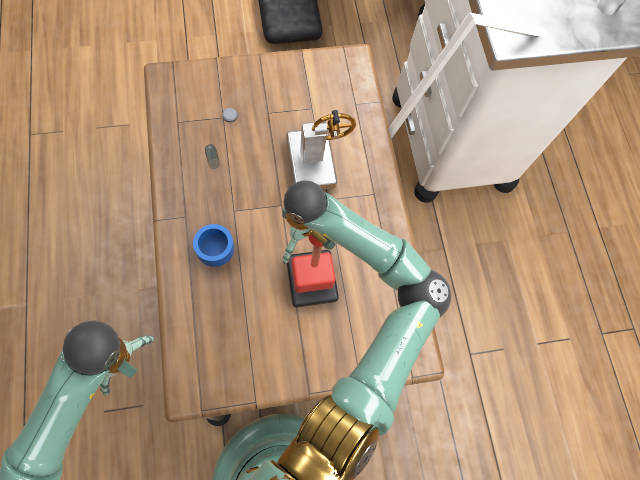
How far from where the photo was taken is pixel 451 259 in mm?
2296

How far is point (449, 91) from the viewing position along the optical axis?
186.9cm

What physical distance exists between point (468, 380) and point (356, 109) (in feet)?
3.79

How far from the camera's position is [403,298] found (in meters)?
0.89

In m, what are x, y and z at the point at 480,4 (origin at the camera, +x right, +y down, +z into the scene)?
(0.433, -0.636, 1.484)

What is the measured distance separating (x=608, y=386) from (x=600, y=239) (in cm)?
62.0

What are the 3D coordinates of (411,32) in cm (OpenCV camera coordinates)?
(44.8, -101.5, 268.8)

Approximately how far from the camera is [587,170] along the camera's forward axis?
2483mm

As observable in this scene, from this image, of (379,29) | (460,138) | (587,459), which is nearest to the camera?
(460,138)

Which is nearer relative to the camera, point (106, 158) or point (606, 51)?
point (606, 51)

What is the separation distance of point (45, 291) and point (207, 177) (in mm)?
1053

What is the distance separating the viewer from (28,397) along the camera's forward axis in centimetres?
201.0

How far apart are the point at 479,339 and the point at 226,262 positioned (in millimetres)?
1203

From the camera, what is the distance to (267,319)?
4.582 feet

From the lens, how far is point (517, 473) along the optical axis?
202.4cm

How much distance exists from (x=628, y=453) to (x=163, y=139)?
200.9cm

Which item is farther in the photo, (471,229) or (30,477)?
(471,229)

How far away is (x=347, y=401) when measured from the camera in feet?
2.50

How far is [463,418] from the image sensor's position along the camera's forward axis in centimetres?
207.9

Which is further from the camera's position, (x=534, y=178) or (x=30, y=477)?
(x=534, y=178)

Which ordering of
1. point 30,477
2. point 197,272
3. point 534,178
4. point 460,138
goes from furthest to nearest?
point 534,178 → point 460,138 → point 197,272 → point 30,477

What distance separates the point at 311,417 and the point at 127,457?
58.48 inches

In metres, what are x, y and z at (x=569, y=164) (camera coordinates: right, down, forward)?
(1.130, -0.342, 2.488)
